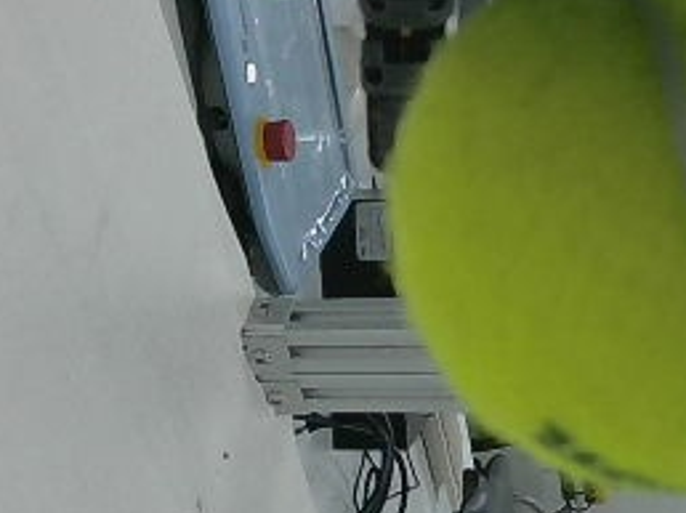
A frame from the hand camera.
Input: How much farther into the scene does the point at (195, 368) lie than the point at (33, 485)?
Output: ~14.5 cm
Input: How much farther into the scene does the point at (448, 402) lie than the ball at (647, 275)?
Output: ~55.4 cm
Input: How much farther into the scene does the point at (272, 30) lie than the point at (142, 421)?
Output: ~31.1 cm
